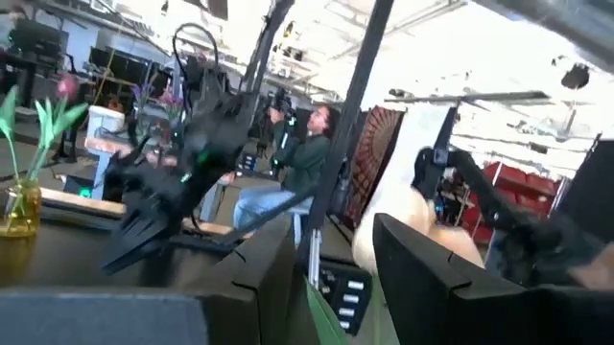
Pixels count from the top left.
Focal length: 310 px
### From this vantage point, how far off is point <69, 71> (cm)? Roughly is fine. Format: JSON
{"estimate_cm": 453}

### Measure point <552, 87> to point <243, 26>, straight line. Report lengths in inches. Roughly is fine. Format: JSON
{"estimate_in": 162}

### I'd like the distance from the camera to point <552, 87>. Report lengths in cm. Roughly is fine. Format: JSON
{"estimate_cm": 363}

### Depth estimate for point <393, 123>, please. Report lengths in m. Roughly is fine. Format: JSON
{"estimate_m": 3.43}

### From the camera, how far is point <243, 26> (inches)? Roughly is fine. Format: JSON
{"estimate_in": 179}

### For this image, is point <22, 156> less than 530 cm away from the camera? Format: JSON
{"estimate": true}

